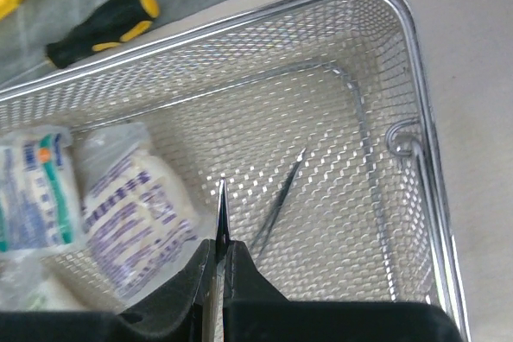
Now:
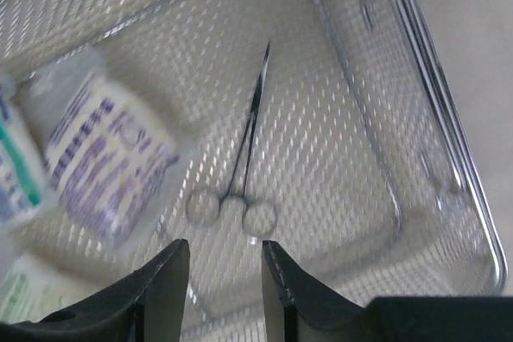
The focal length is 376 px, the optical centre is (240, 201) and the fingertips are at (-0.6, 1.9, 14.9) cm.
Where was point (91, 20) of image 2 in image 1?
[150, 92]
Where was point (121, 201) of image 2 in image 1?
[138, 261]
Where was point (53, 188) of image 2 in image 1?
[83, 232]
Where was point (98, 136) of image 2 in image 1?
[131, 202]
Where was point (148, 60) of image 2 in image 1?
[191, 136]
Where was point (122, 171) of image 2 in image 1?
[144, 236]
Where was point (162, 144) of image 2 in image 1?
[185, 220]
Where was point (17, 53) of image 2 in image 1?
[82, 106]
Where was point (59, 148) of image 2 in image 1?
[96, 200]
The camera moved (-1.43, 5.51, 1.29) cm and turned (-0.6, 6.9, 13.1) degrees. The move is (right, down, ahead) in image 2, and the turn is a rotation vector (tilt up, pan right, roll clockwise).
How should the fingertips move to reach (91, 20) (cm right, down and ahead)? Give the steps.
Same point in image 1: (150, 92)
Lens distortion: small
Without the rotation = (150, 92) rotated by (0.6, -6.9, -13.1) degrees = (76, 113)
Disparity in y = 113 − 20 = 93 px
Pixels from centre = 113 − 201 = -88 px
Depth = (focal length × move down − pixels from centre × move ahead) ÷ disparity = (376 × 5.51 − (-88) × 1.29) ÷ 93 = (2071.76 − (-113.52)) ÷ 93 = 2185.28 ÷ 93 = 23.5 cm
Right of the camera ≈ -9.4 cm
Down from the camera ≈ -11.4 cm
Offset = (right, down, depth) − fingertips = (-9.4, -11.4, 23.5) − (-0.6, 1.9, 14.9) = (-8.8, -13.3, 8.6) cm
Between the fingers? no
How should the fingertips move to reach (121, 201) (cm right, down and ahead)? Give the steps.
Same point in image 1: (138, 261)
Lens distortion: small
Without the rotation = (138, 261) rotated by (0.6, -6.9, -13.1) degrees = (105, 287)
Disparity in y = 287 − 201 = 86 px
Pixels from centre = 287 − 201 = 86 px
Depth = (focal length × move down − pixels from centre × move ahead) ÷ disparity = (376 × 5.51 − 86 × 1.29) ÷ 86 = (2071.76 − 110.94) ÷ 86 = 1960.82 ÷ 86 = 22.8 cm
Right of the camera = (x − centre x) × depth ÷ focal length = (121 − 240) × 22.8 ÷ 376 = -7.2 cm
Down from the camera = (y − centre y) × depth ÷ focal length = (201 − 201) × 22.8 ÷ 376 = 0.0 cm
Offset = (right, down, depth) − fingertips = (-7.2, 0.0, 22.8) − (-0.6, 1.9, 14.9) = (-6.6, -1.9, 7.9) cm
Between the fingers? no
